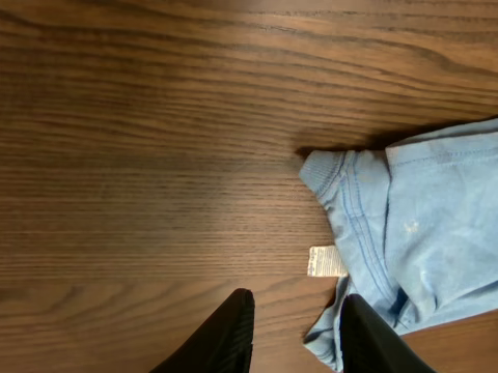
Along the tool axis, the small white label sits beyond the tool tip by 118 mm.
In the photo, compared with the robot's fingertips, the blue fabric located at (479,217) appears higher.
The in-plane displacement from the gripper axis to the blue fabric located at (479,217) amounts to 115 mm to the right and 38 mm down.
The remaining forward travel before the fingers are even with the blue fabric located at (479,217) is 113 mm.
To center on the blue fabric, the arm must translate right.
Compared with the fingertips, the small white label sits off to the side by 18 mm to the right.
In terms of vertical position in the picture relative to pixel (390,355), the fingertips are further up.
